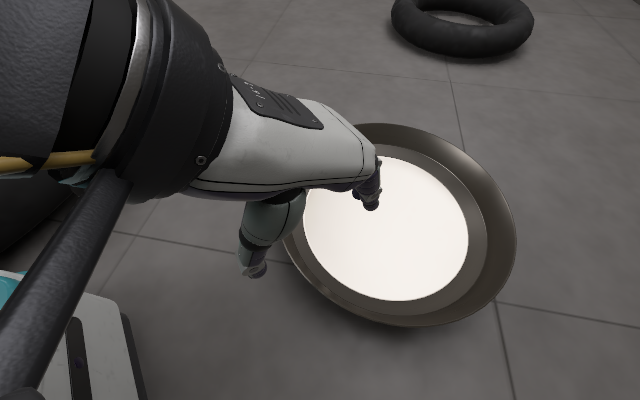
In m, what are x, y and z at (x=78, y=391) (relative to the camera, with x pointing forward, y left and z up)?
(0.224, 0.224, -0.178)

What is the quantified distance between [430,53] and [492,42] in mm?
193

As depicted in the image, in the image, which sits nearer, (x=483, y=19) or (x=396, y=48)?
(x=396, y=48)

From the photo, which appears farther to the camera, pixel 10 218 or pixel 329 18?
pixel 329 18

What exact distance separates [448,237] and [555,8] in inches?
58.55

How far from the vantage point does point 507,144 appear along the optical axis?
2.127 feet

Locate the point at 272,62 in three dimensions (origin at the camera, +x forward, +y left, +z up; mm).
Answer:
(868, 171, 494)

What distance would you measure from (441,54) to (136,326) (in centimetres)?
117.1

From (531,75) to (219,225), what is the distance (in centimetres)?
111.0

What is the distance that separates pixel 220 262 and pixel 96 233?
17.89 inches

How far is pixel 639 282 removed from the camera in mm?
450

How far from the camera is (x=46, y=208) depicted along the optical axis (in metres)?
0.469

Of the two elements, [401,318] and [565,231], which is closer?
[401,318]

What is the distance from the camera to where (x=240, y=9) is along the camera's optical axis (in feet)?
3.689

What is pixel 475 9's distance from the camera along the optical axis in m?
1.060

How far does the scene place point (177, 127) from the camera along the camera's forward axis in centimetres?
6.2

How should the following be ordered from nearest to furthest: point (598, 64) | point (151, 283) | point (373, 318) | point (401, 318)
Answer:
point (373, 318), point (401, 318), point (151, 283), point (598, 64)

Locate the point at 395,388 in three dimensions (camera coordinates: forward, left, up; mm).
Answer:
(361, -113, -282)

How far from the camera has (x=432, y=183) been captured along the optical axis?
566 millimetres

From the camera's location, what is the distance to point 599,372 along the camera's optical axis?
14.73 inches

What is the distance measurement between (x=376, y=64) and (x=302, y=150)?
921 millimetres

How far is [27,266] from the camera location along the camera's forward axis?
45.7 cm

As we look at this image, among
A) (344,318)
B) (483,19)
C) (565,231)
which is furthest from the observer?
(483,19)
